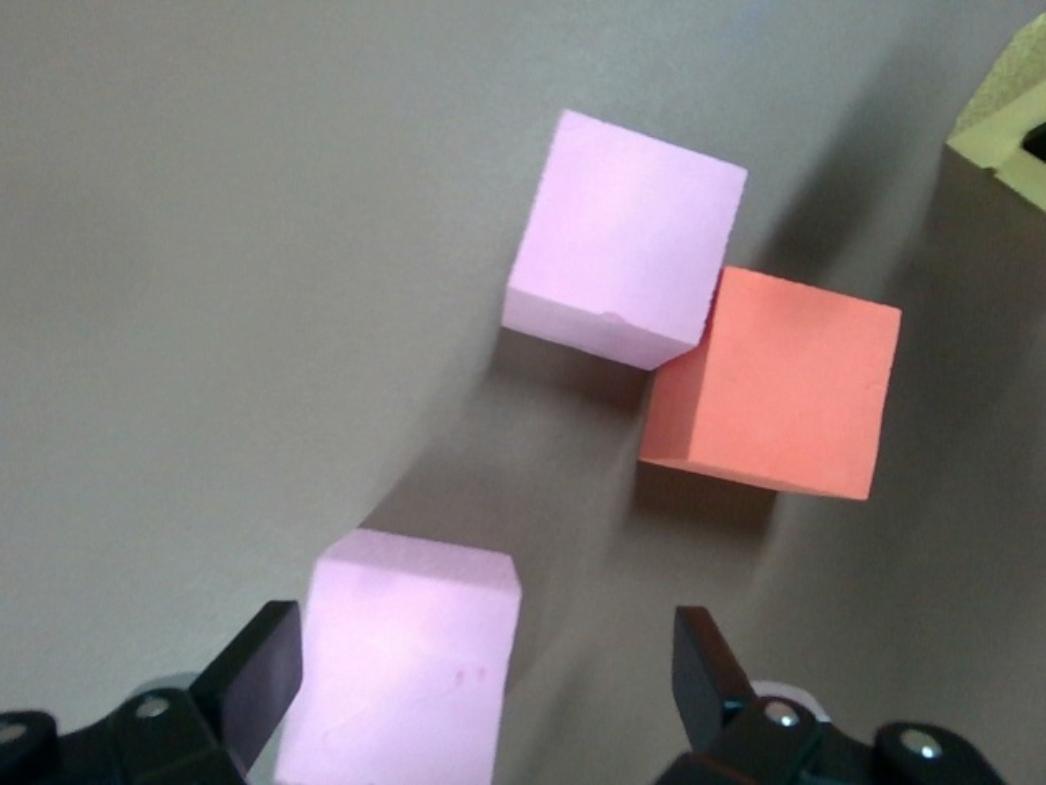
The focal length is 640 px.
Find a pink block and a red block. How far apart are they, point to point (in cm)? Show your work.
Pink block: at (623, 249), depth ~ 19.4 cm
Red block: at (775, 401), depth ~ 19.4 cm
Difference across the image ~ 6.6 cm
Depth difference = 19.4 - 19.4 = 0.0 cm
Distance = sqrt(difference across the image**2 + depth difference**2) = sqrt(6.6**2 + 0.0**2) = 6.6 cm
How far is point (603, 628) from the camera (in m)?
0.245
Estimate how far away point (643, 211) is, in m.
0.195
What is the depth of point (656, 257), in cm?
19.4
